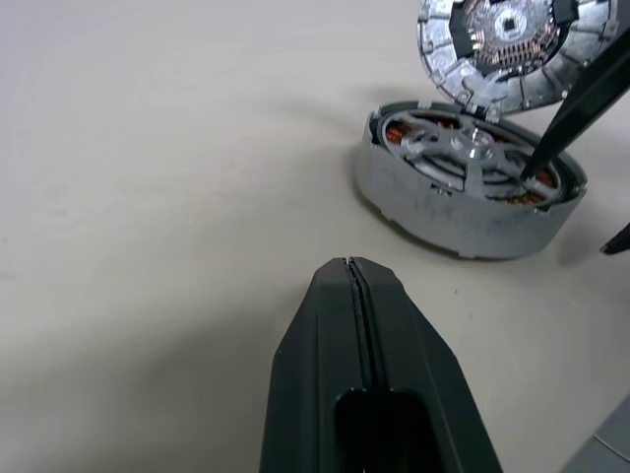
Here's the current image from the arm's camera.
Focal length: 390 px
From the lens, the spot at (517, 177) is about 16 cm away.
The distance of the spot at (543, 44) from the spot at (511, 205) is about 8 cm.
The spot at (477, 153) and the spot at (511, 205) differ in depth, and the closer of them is the spot at (511, 205).
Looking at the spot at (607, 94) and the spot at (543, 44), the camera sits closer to the spot at (607, 94).
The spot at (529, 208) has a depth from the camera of 14 cm.
